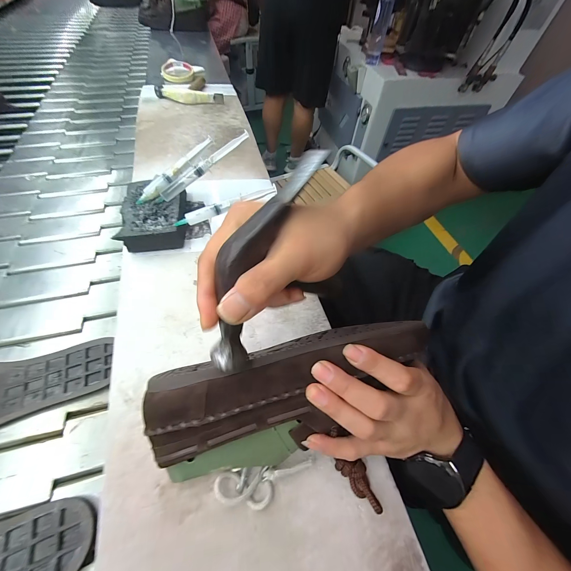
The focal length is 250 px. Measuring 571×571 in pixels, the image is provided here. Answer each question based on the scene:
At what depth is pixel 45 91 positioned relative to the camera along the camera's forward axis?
2.579 feet

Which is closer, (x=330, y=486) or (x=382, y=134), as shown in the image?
(x=330, y=486)

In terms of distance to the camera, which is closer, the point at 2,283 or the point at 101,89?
the point at 2,283

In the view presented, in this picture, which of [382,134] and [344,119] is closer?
[382,134]

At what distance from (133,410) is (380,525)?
248 millimetres

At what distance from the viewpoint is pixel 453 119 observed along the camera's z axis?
1.277 m

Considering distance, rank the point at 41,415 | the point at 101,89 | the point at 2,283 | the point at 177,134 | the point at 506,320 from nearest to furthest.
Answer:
the point at 506,320
the point at 41,415
the point at 2,283
the point at 177,134
the point at 101,89

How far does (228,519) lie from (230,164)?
1.711 feet

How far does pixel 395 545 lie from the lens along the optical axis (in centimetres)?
20.7

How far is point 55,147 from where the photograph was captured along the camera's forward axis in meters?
0.603

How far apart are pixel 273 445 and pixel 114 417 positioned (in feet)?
0.528

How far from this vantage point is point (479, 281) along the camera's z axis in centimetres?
30.6

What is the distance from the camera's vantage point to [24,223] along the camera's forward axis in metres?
0.455

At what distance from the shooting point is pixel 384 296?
531mm

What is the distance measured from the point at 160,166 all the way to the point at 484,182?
0.528m

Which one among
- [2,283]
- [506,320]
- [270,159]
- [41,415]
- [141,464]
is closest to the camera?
[141,464]

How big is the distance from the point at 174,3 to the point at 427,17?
101.6 cm

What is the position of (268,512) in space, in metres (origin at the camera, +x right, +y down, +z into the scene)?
(-0.015, 0.193, 0.213)

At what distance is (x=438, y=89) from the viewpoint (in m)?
1.146

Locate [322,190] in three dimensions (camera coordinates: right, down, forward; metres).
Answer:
(0.133, -0.345, 0.907)

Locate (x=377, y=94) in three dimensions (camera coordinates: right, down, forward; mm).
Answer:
(417, -873, 1137)

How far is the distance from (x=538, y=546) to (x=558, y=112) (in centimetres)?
35.6

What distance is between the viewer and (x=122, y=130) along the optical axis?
2.172ft
